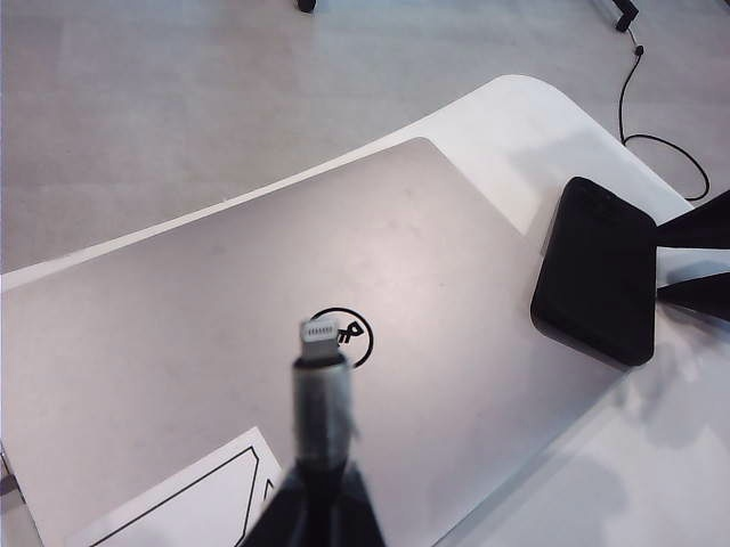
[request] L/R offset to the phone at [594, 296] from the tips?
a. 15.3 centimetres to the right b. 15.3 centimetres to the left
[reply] a. 15.3 centimetres to the right
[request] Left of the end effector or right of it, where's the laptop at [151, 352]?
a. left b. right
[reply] a. left
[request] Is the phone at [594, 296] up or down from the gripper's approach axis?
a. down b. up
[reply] a. down
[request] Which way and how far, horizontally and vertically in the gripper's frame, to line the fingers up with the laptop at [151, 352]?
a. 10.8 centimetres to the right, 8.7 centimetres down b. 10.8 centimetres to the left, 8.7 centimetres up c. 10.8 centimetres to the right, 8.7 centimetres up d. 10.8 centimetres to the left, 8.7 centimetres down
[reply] d. 10.8 centimetres to the left, 8.7 centimetres down
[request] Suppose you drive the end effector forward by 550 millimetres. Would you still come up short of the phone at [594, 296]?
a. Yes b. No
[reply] b. No
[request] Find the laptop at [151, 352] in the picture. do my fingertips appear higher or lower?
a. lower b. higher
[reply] a. lower
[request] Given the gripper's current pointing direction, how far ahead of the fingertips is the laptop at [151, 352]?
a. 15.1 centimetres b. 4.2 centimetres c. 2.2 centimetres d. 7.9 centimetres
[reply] a. 15.1 centimetres
